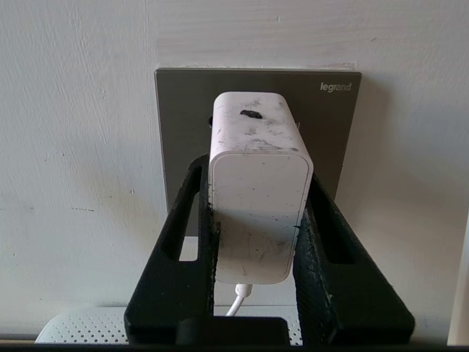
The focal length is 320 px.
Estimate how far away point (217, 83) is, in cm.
14.6
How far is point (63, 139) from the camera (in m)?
0.174
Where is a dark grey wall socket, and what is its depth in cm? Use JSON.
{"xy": [320, 92], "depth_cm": 14.7}
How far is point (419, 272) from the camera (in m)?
0.211
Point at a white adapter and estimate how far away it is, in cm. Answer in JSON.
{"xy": [261, 163], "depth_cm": 9.3}
